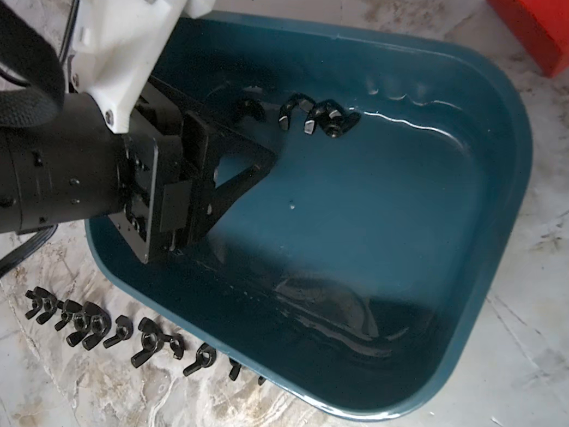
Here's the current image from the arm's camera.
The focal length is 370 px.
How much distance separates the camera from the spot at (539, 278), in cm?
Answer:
19cm.
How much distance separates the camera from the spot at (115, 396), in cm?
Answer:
32cm.
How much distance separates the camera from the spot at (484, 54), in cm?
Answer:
22cm.
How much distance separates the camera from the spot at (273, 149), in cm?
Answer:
26cm.
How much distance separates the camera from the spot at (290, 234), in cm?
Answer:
25cm.
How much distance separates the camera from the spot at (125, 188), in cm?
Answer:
18cm.
